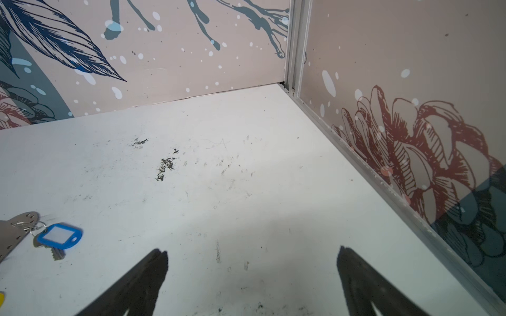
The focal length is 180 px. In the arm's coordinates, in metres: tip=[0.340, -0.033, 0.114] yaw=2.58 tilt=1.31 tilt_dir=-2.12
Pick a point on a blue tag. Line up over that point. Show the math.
Blue tag: pixel (62, 236)
Spot straight below the gripper: (255, 304)
Error right in the picture: about -0.230 m
Error up in the picture: about 0.063 m
Picture right, in the arm's axes = (cos(yaw), sin(yaw)) = (cos(2.58), sin(2.58)) = (-0.846, 0.533)
Picture up, in the arm's axes = (-sin(yaw), cos(yaw)) = (-0.533, -0.846)
Move = error right * picture right + error up * picture up = -0.230 * (-0.846, 0.533) + 0.063 * (-0.533, -0.846) = (0.161, -0.176) m
Goal = tip + move = (0.340, -0.033) + (0.161, -0.176) = (0.501, -0.209) m
Distance to move = sqrt(0.161^2 + (-0.176)^2) = 0.239 m
Already lined up (within 0.02 m)? 0.239 >= 0.02, so no
